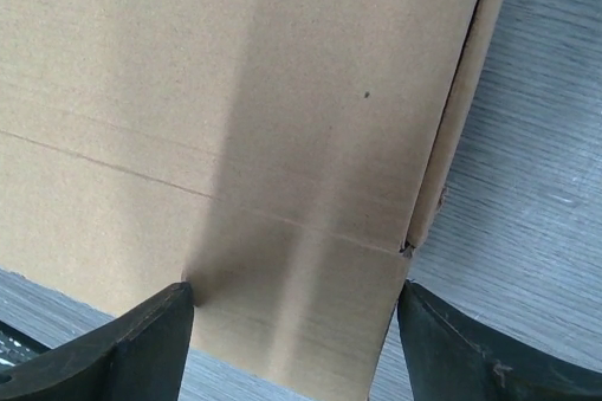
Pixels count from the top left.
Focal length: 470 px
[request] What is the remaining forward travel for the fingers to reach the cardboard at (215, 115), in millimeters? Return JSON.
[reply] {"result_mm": 25}
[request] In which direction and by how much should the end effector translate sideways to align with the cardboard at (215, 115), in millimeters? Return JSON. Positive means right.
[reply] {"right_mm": -20}
